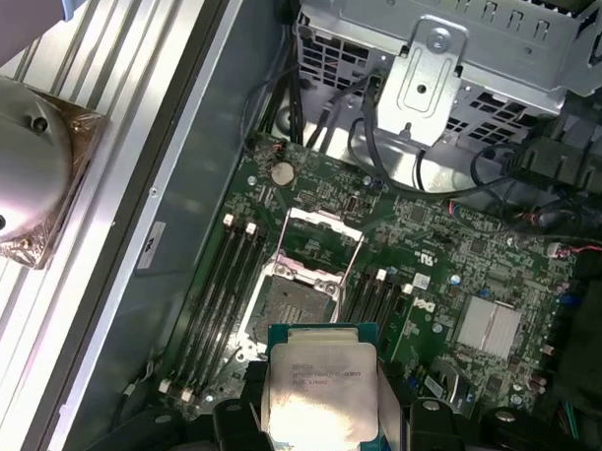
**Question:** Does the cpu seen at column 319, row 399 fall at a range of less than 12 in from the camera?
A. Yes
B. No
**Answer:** A. Yes

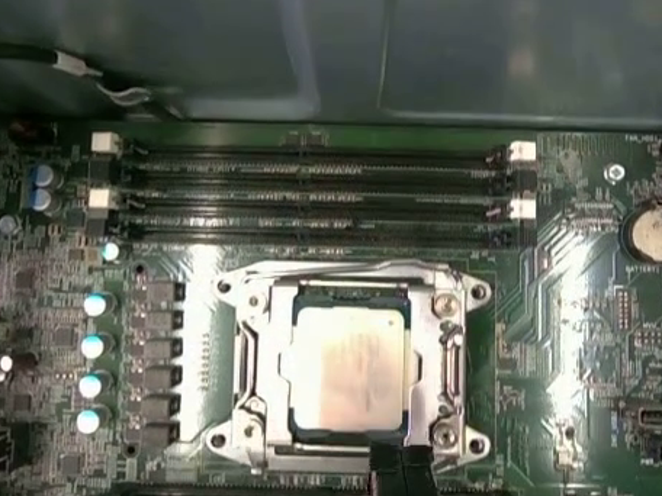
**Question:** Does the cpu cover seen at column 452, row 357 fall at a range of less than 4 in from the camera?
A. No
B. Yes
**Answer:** A. No

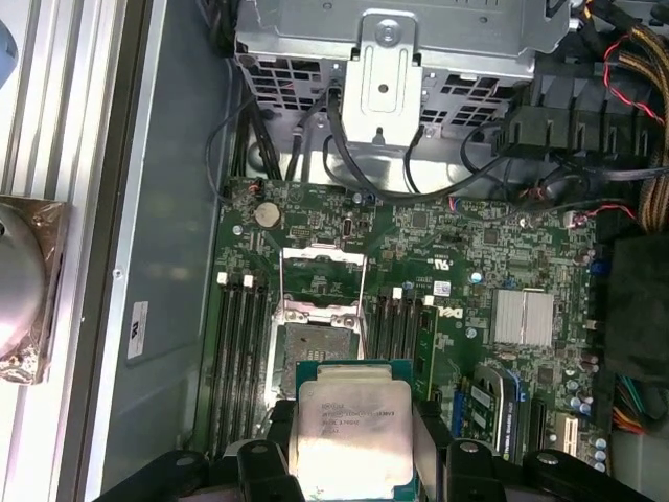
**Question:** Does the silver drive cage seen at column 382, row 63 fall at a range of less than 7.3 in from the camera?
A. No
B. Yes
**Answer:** A. No

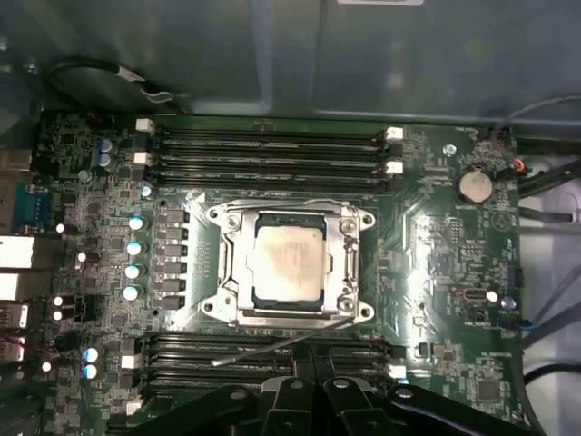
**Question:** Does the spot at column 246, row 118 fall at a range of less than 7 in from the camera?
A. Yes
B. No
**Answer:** B. No

